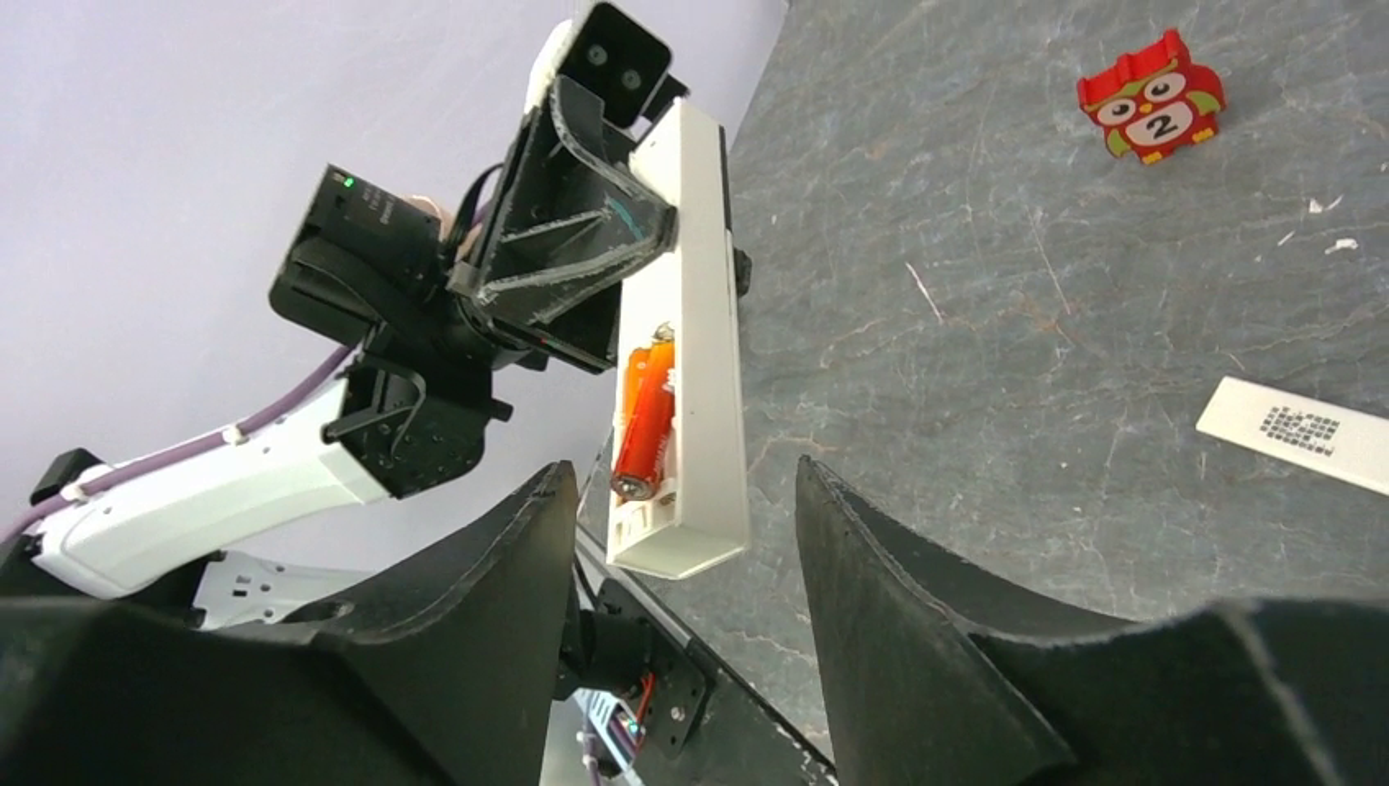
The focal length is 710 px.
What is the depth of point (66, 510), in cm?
37.7
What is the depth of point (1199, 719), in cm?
3.5
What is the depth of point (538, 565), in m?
0.10
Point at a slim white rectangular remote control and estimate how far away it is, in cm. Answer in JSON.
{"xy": [1309, 433], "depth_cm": 30.0}
